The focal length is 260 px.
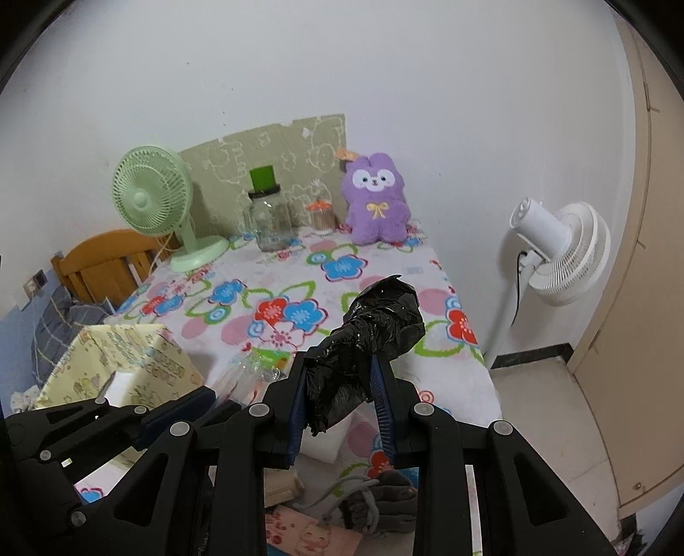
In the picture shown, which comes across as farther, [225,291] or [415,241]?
[415,241]

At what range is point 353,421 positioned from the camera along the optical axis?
23.7 centimetres

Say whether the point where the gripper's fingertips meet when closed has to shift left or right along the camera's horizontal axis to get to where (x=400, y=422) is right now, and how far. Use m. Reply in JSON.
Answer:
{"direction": "right", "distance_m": 0.018}

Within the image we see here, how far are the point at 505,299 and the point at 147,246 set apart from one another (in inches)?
48.23

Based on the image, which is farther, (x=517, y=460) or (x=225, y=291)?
(x=225, y=291)

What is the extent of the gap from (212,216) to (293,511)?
732 mm

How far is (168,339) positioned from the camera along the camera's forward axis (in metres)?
0.234

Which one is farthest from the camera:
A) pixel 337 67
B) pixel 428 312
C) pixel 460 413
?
pixel 337 67

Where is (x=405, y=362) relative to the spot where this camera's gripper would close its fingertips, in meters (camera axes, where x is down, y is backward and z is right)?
(0.042, -0.160, 0.074)

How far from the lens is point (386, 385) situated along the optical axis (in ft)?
0.301

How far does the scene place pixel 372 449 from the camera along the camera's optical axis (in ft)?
0.687

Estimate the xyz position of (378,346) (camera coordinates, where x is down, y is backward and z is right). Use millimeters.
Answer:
(25, -121, 18)

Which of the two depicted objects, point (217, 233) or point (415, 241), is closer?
point (415, 241)

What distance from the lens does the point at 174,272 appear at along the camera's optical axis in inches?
22.38

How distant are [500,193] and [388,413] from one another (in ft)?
2.416

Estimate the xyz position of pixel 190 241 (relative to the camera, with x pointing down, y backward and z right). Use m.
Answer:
(-0.131, -0.588, -0.380)

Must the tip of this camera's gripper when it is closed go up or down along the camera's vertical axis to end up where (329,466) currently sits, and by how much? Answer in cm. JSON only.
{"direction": "down", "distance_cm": 11.9}

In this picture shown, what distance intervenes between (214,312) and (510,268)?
83.0cm

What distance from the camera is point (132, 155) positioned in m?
0.358

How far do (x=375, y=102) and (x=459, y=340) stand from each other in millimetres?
543

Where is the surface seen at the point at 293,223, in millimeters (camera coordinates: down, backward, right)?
(-187, -683, -124)

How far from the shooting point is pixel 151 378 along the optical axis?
0.196 m

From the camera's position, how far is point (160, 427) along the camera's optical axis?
0.092 m

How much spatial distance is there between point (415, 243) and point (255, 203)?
34.7 centimetres

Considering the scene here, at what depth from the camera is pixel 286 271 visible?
492 mm

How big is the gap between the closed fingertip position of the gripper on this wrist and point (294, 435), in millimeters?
58

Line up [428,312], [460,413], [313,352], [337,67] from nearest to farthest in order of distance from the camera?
[313,352] → [460,413] → [428,312] → [337,67]
